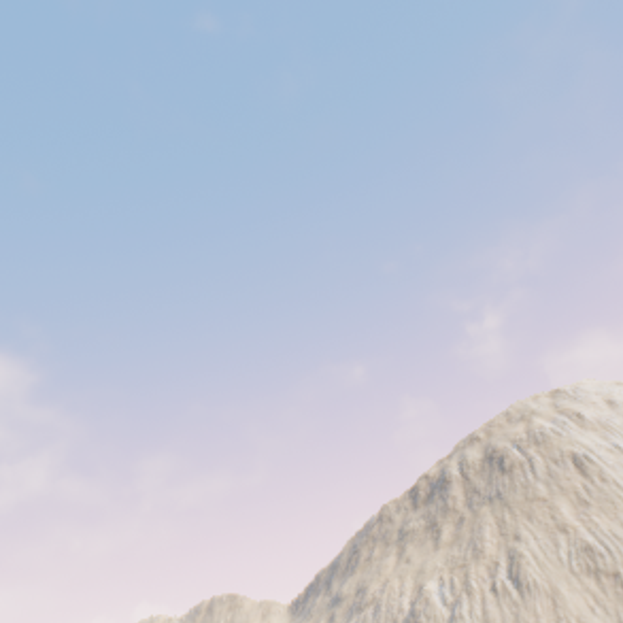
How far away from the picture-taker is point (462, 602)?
81.9m

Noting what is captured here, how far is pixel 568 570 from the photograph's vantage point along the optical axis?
79442mm

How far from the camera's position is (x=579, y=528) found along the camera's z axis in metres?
84.2

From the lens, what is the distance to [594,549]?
7967cm
